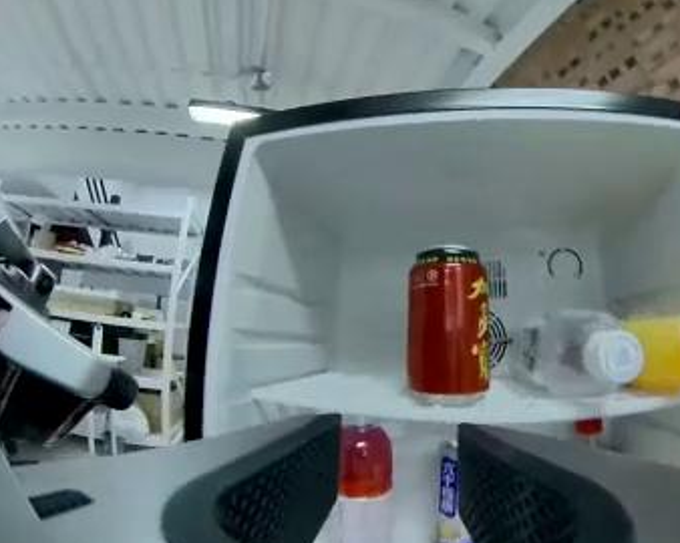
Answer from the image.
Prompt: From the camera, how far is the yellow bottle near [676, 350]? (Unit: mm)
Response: about 117 millimeters

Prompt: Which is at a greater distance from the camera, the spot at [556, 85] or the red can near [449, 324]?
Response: the spot at [556, 85]

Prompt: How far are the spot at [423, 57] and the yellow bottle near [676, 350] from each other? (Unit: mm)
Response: about 2281 millimeters

